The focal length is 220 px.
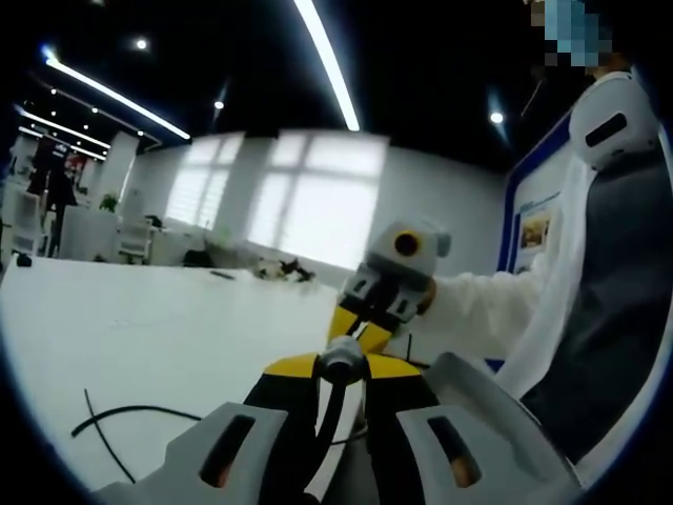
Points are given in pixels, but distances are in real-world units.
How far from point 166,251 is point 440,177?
3567mm

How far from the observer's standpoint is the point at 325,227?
2.48 meters

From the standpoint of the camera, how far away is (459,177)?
2181 millimetres

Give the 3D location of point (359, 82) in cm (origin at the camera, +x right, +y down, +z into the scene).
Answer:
(20.6, -180.9, 182.4)

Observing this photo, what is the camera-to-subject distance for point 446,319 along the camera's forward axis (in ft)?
0.98

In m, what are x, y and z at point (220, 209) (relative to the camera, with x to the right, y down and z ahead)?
(-1.689, -0.639, 2.800)

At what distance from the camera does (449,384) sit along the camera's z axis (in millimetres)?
235

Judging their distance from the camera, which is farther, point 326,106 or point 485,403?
point 326,106

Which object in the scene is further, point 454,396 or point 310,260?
point 310,260

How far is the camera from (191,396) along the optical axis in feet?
0.92

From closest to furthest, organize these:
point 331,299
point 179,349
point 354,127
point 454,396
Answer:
point 454,396 < point 179,349 < point 331,299 < point 354,127

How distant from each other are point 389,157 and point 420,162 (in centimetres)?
36.0

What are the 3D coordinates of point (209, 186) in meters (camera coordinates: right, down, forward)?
(-1.979, -1.041, 2.880)

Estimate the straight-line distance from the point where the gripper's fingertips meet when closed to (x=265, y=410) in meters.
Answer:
0.07

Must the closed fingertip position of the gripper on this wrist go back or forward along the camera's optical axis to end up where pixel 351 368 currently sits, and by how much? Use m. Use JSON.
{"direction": "back", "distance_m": 0.021}

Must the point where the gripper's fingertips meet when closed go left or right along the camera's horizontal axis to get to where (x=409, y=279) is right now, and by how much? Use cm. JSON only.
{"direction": "right", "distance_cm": 7.5}

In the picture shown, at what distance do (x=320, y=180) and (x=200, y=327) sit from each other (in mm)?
2266

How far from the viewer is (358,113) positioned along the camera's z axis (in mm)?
2113

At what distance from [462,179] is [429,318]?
2.46m

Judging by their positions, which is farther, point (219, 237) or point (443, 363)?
point (219, 237)

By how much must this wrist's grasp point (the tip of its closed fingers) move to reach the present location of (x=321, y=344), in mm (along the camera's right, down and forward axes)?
(-67, 254, 619)

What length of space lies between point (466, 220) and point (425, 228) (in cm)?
233.6

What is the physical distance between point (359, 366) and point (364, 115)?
2.89 meters

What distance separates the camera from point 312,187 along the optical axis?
2.54 m

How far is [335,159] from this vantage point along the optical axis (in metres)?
2.50

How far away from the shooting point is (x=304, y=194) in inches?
100.61

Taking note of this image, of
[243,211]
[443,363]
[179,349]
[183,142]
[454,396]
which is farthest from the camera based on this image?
[183,142]
